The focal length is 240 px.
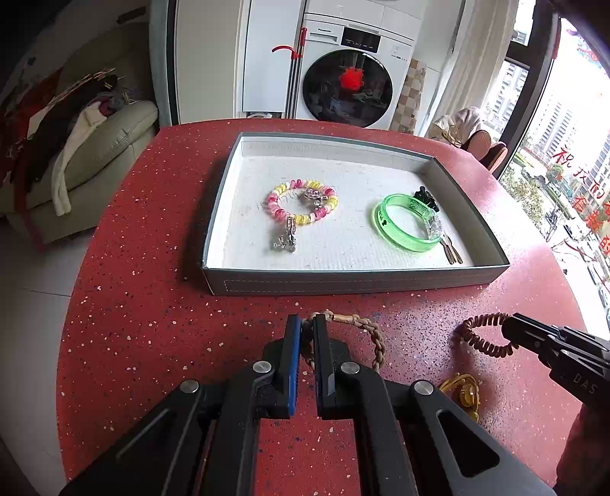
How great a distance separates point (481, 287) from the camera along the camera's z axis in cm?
20.7

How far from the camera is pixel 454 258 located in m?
0.220

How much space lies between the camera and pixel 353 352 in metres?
0.154

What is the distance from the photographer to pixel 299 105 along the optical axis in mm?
1052

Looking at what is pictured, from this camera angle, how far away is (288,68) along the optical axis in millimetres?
902

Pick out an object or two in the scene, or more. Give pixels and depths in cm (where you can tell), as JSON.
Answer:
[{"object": "green bangle", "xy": [404, 225]}, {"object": "yellow hair tie", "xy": [463, 389]}, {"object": "pink-yellow bead bracelet", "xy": [303, 202]}, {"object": "grey tray", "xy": [343, 281], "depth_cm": 16.0}, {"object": "sofa", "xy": [95, 153]}, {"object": "tan braided bracelet", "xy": [372, 336]}]

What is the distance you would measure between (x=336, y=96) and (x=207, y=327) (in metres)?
1.285

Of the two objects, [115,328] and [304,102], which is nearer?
[115,328]

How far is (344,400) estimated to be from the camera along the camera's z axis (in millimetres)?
68

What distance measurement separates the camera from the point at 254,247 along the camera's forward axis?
0.194 metres

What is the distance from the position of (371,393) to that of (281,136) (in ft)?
0.959

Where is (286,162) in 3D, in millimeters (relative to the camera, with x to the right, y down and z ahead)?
(-28, -125, 282)

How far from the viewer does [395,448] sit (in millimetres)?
42

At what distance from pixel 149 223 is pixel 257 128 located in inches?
10.14

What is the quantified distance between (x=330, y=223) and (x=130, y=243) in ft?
0.659

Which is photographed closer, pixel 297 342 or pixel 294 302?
pixel 297 342

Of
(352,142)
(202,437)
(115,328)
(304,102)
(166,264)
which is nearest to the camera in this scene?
(202,437)

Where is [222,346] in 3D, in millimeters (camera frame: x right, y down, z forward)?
(-57, 58, 145)
